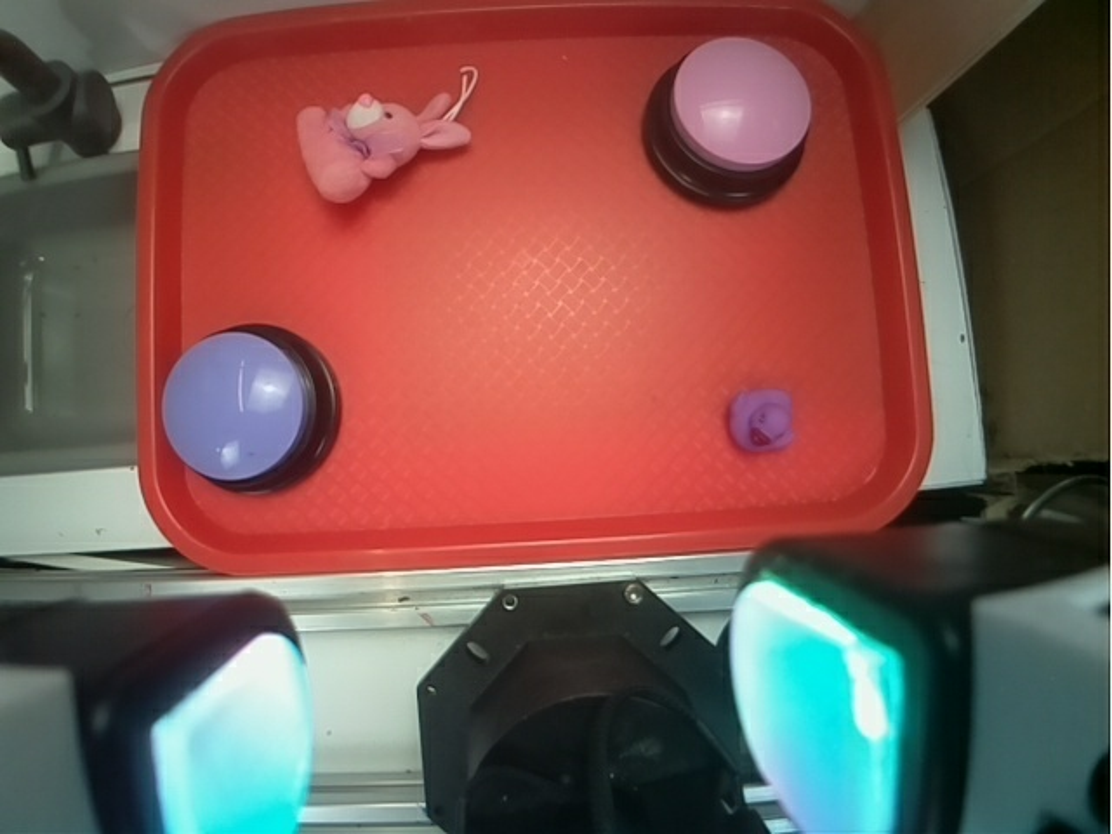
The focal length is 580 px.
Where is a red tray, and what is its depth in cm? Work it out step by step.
Location: (556, 329)
Endpoints: (139, 297), (913, 258)
Size in pixels = √((913 - 139)² + (297 - 258)²) = 775 px
Physical size ≈ 40.6 cm
Depth = focal length × physical size / size in pixels = 580 × 40.6 / 775 = 30.4 cm
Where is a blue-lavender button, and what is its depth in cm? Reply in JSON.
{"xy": [242, 410], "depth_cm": 25.6}
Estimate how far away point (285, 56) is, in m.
0.302
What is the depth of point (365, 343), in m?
0.294
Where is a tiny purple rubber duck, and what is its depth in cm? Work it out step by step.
Location: (761, 419)
Endpoints: (728, 421), (791, 421)
Size in pixels = 791 - 728 = 63 px
Physical size ≈ 3.0 cm
Depth = focal length × physical size / size in pixels = 580 × 3.0 / 63 = 27.6 cm
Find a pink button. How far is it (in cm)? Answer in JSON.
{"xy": [735, 108], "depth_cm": 27.6}
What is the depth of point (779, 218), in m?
0.306
